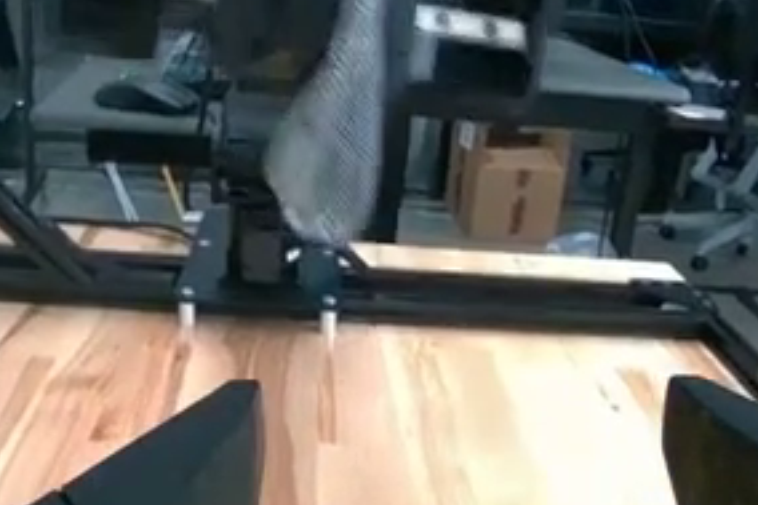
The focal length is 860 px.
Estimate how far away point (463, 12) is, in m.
0.317
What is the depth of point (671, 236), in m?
3.503
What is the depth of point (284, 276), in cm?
68.2
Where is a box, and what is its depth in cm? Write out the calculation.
Location: (511, 199)
Edges: (460, 196), (561, 196)
Span in pixels = 561 - 460 = 101 px
Physical span ≈ 40.2 cm
Depth = focal length · physical span / span in pixels = 860 · 40.2 / 101 = 342.3 cm
